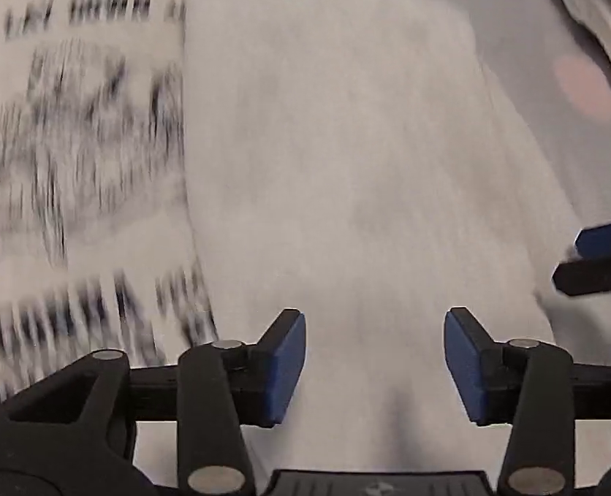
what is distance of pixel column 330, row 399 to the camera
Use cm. 22.6 cm
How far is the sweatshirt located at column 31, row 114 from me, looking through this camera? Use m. 0.242 m
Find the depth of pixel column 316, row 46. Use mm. 289 mm
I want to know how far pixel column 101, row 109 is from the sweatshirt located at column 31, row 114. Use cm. 3.6 cm
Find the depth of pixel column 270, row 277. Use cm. 24.0 cm
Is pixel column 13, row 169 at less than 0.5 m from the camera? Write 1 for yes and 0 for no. 1
